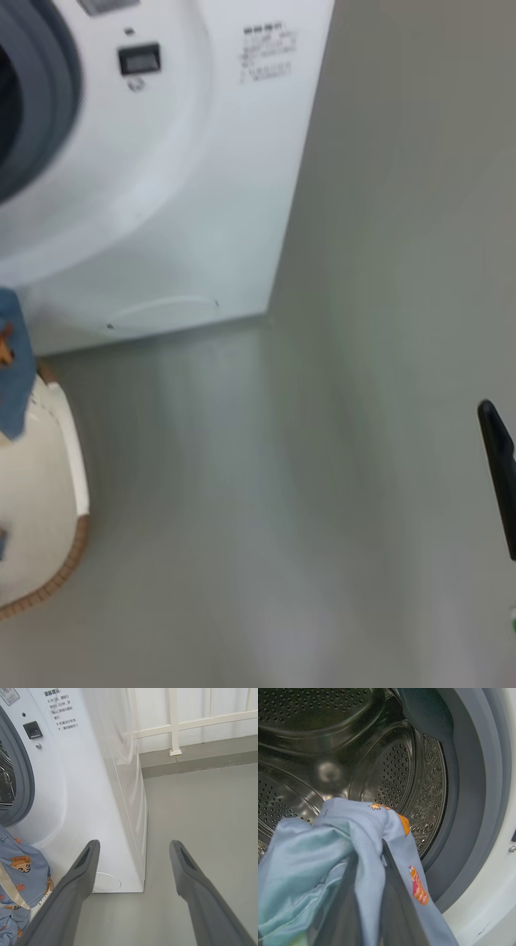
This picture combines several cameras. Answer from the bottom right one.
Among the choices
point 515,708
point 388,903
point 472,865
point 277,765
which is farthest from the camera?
point 277,765

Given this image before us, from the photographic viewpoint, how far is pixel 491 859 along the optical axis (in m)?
0.210

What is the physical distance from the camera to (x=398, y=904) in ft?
0.215

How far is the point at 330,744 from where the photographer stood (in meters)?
0.391

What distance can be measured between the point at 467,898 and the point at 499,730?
0.194 metres

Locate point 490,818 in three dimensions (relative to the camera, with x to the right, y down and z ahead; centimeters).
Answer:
(9.9, 0.1, 17.5)

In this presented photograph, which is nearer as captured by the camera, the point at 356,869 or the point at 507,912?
the point at 356,869

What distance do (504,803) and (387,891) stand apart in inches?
6.15

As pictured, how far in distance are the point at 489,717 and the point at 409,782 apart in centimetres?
36.1

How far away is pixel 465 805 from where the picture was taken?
7.59 inches

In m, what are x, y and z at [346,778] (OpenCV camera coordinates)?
(-0.101, -0.096, 0.436)

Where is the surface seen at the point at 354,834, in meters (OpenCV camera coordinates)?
(-0.015, 0.008, 0.080)

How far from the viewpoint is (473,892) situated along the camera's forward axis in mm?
230

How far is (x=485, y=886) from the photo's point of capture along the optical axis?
0.230 meters

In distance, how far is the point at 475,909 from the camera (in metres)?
0.243

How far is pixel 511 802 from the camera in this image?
17.9cm

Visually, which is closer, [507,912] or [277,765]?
[507,912]

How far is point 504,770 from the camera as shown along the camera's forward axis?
0.511 feet

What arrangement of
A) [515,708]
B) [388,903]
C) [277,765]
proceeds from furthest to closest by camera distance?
1. [277,765]
2. [515,708]
3. [388,903]

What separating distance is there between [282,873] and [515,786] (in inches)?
7.87

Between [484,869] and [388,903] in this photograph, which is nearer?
[388,903]

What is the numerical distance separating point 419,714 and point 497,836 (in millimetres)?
146

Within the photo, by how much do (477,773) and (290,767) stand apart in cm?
39.4
